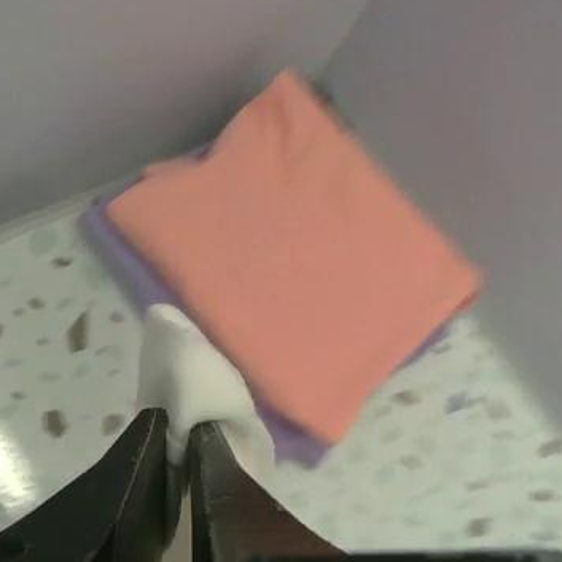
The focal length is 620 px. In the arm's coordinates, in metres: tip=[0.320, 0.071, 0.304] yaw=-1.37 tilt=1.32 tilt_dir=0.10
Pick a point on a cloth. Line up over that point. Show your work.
Cloth: at (290, 247)
Spot straight below the gripper: (24, 553)
Gap right in the picture ~ 0.164 m
Gap up in the picture ~ 0.224 m
Picture right, in the arm's axes = (cos(yaw), sin(yaw)) = (cos(-1.37), sin(-1.37)) = (0.199, -0.980)
Picture up, in the arm's axes = (-sin(yaw), cos(yaw)) = (0.980, 0.199)
Move = gap right * picture right + gap up * picture up = 0.164 * (0.199, -0.980) + 0.224 * (0.980, 0.199) = (0.252, -0.116) m
Goal = tip + move = (0.320, 0.071) + (0.252, -0.116) = (0.572, -0.045) m
Length of the move = sqrt(0.252**2 + (-0.116)**2) = 0.277 m
Lined up before the move (within 0.02 m)? 0.277 >= 0.02, so no
